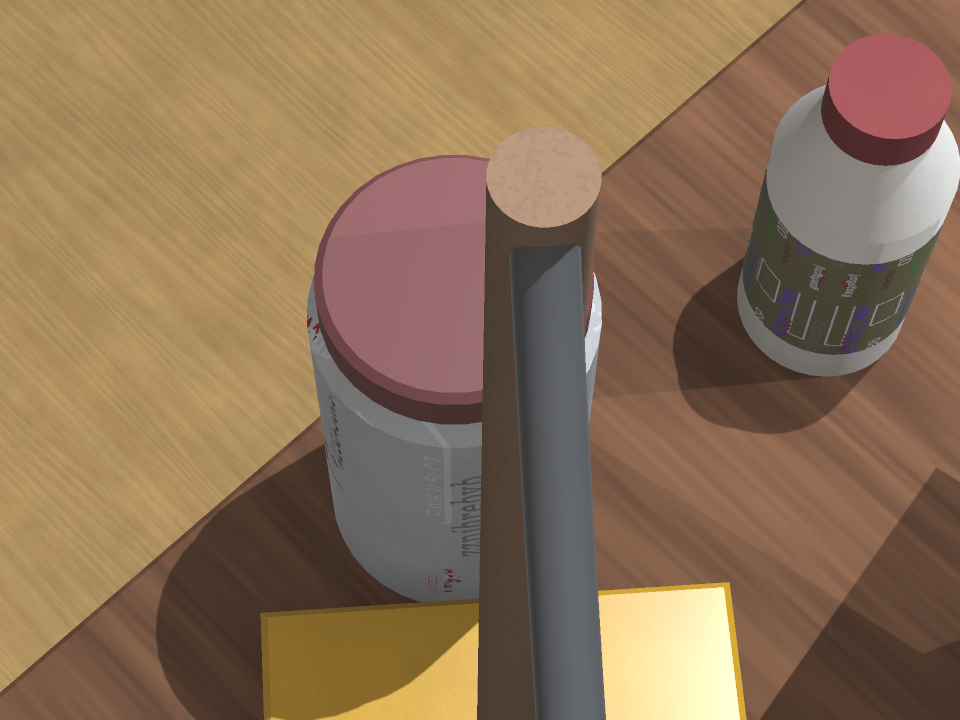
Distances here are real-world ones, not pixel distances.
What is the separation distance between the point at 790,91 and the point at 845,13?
0.034 metres

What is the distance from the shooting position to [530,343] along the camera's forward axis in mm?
321

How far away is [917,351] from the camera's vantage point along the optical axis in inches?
25.61

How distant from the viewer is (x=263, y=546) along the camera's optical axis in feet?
2.048

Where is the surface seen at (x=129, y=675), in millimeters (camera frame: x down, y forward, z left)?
(85, 608, 95)

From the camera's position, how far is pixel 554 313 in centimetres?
31.9

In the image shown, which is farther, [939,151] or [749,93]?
[749,93]

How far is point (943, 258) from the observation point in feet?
2.175

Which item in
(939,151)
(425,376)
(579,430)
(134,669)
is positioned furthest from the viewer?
(134,669)

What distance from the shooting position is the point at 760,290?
2.053 ft

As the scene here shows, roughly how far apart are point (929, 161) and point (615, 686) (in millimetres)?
158

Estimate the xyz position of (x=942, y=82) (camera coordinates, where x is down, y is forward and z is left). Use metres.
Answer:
(-0.068, 0.550, -0.113)

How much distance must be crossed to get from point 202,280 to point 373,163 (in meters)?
0.141

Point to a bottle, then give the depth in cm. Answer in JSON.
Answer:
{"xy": [850, 209], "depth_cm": 56.7}

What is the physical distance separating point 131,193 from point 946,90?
3.318 feet

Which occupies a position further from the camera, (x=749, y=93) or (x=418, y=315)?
(x=749, y=93)

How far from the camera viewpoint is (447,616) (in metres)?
0.600

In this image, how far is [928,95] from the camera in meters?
0.549
